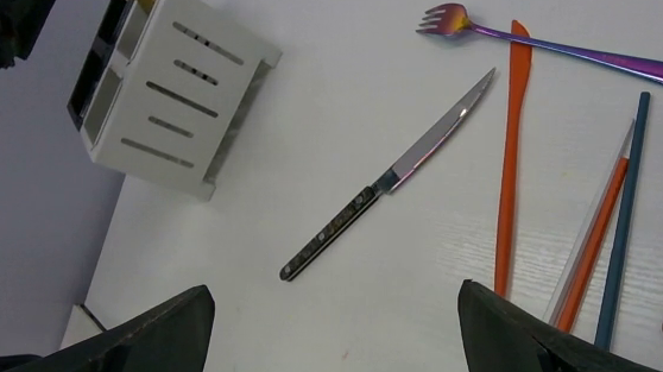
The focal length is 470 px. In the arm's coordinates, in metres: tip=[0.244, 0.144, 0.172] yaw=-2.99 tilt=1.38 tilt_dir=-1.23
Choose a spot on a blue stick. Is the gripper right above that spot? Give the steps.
Blue stick: at (608, 307)
Where the gripper would land: (535, 353)
Gap right in the picture ≈ 0.041 m
Gap up in the picture ≈ 0.016 m
Picture right, in the arm's axes = (cos(yaw), sin(yaw)) = (cos(-2.99), sin(-2.99)) = (-0.989, -0.151)
Picture up, in the arm's axes = (-sin(yaw), cos(yaw)) = (0.151, -0.989)
Move = gap right × picture right + gap up × picture up = 0.041 × (-0.989, -0.151) + 0.016 × (0.151, -0.989) = (-0.038, -0.022) m
Target = tip + move = (0.244, 0.144) + (-0.038, -0.022) = (0.206, 0.122) m
Distance to move = √((-0.038)² + (-0.022)²) = 0.044 m
Lined up (within 0.02 m)? 0.044 ≥ 0.02, so no
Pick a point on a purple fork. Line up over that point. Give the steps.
Purple fork: at (446, 20)
Where the gripper would land: (535, 353)
Gap right in the picture ≈ -0.012 m
Gap up in the picture ≈ 0.228 m
Picture right, in the arm's axes = (cos(yaw), sin(yaw)) = (cos(-2.99), sin(-2.99)) = (-0.989, -0.151)
Picture up, in the arm's axes = (-sin(yaw), cos(yaw)) = (0.151, -0.989)
Move = gap right × picture right + gap up × picture up = -0.012 × (-0.989, -0.151) + 0.228 × (0.151, -0.989) = (0.046, -0.224) m
Target = tip + move = (0.244, 0.144) + (0.046, -0.224) = (0.290, -0.080) m
Distance to move = √(0.046² + (-0.224)²) = 0.229 m
Lined up to begin with (within 0.02 m)? 0.229 ≥ 0.02, so no
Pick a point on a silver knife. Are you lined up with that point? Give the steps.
Silver knife: at (427, 145)
Where the gripper would land: (535, 353)
Gap right in the picture ≈ -0.048 m
Gap up in the picture ≈ 0.149 m
Picture right, in the arm's axes = (cos(yaw), sin(yaw)) = (cos(-2.99), sin(-2.99)) = (-0.989, -0.151)
Picture up, in the arm's axes = (-sin(yaw), cos(yaw)) = (0.151, -0.989)
Move = gap right × picture right + gap up × picture up = -0.048 × (-0.989, -0.151) + 0.149 × (0.151, -0.989) = (0.070, -0.140) m
Target = tip + move = (0.244, 0.144) + (0.070, -0.140) = (0.314, 0.004) m
Distance to move = √(0.070² + (-0.140)²) = 0.157 m
Lined up (within 0.02 m)? 0.157 ≥ 0.02, so no
